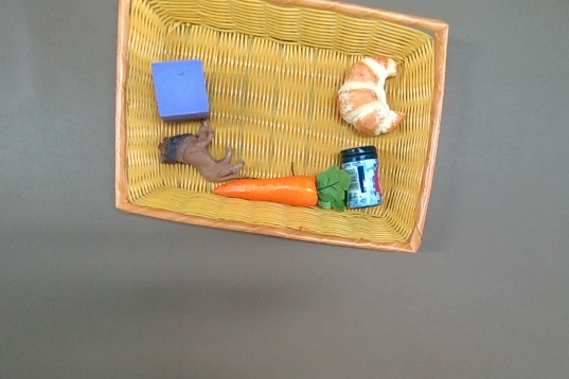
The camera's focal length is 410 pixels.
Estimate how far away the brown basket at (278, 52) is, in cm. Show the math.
Physical size ≈ 39.5 cm
Opposite edges: (116, 91), (437, 136)
Size in the image = sqrt((437 - 116)^2 + (136 - 91)^2) = 324 px
Distance = focal length * physical size / size in the image = 410 * 39.5 / 324 = 50.0 cm
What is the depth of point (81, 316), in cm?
58.4
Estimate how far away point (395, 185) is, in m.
0.574
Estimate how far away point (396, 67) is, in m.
0.547
